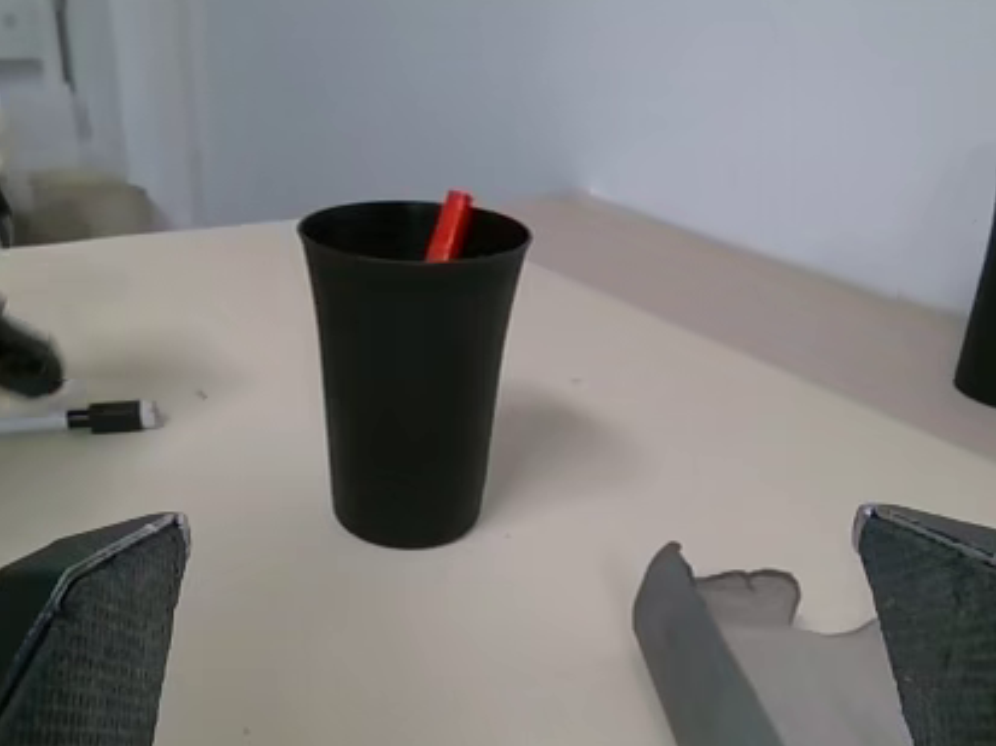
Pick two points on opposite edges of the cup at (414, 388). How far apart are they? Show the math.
Actual size ~ 12.6 cm
Endpoints: (414, 204), (414, 546)
Size in pixels = 546 - 204 = 342 px
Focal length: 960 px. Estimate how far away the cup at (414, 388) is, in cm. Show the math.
Distance from the camera = focal length * actual size / size in pixels = 960 * 12.6 / 342 = 35.4 cm
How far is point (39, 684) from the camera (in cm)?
6.6
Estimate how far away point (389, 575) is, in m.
0.340
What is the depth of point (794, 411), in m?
0.473
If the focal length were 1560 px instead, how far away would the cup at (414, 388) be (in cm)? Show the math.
Distance from the camera = focal length * actual size / size in pixels = 1560 * 12.6 / 342 = 57.5 cm
